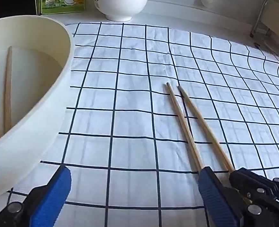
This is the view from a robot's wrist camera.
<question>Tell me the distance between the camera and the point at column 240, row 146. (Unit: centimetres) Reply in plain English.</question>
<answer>The range from the camera to the point at column 240, row 146 is 22.7cm.</answer>
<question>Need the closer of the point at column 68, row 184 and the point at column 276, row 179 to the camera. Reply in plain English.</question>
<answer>Measured from the camera, the closer of the point at column 68, row 184 and the point at column 276, row 179 is the point at column 68, row 184.</answer>
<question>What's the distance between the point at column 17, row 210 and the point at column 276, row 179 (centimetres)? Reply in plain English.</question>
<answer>distance from the point at column 17, row 210 to the point at column 276, row 179 is roughly 21.2cm</answer>
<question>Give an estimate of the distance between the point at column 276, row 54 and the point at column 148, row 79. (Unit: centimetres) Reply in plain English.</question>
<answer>The 3D distance between the point at column 276, row 54 and the point at column 148, row 79 comes to 41.5cm.</answer>
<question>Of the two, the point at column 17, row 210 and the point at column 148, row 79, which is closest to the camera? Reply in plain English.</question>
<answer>In the depth comparison of the point at column 17, row 210 and the point at column 148, row 79, the closer one is the point at column 17, row 210.</answer>
